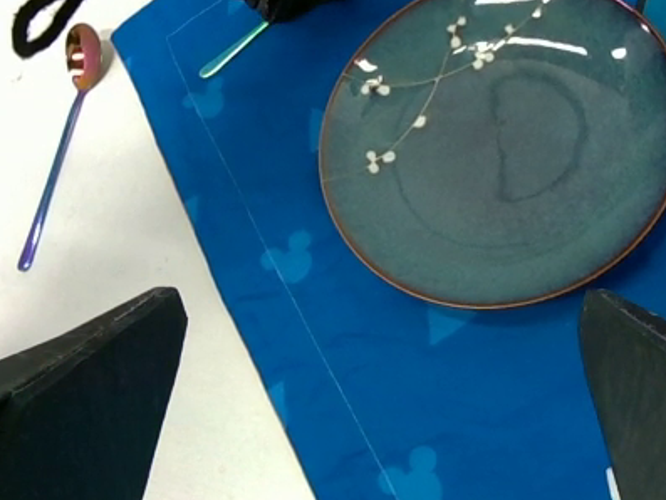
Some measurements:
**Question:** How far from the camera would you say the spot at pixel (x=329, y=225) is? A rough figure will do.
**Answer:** The spot at pixel (x=329, y=225) sits about 43 centimetres away.

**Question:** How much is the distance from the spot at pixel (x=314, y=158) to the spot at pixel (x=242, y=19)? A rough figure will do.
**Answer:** ~15 centimetres

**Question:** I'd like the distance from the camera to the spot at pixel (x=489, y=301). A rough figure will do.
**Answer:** The spot at pixel (x=489, y=301) sits about 35 centimetres away.

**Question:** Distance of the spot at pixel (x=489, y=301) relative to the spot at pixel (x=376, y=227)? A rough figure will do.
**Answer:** Somewhere around 8 centimetres.

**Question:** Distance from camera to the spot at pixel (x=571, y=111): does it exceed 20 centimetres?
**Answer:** Yes.

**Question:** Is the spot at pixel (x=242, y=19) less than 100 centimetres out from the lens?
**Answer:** Yes.

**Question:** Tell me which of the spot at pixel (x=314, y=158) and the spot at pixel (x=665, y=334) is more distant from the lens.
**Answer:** The spot at pixel (x=314, y=158) lies farther out.

